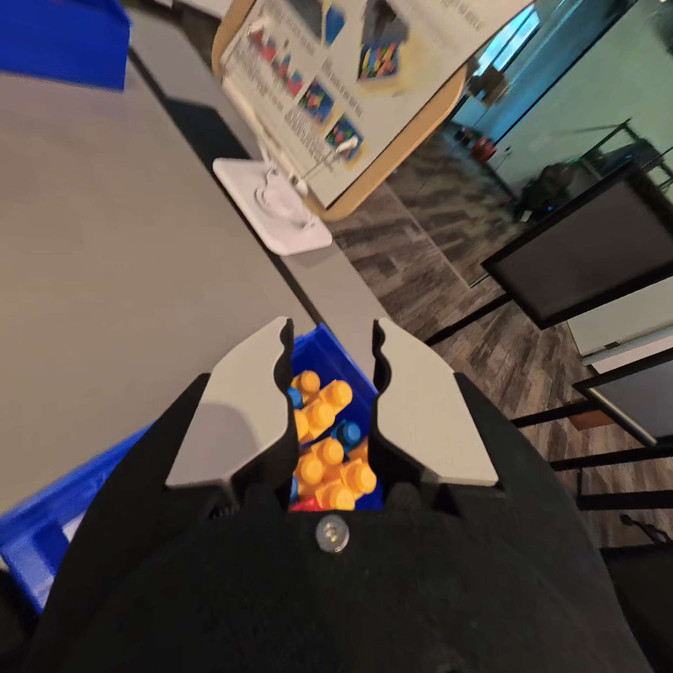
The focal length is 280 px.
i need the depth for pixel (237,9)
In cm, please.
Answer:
About 39.4 centimetres.
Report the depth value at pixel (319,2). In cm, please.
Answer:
About 34.6 centimetres.
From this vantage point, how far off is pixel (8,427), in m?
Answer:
About 0.240 metres.
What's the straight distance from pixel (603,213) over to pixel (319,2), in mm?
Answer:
About 621 millimetres.
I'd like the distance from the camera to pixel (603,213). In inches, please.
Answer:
About 22.3 inches.
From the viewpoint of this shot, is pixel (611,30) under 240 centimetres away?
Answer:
No.
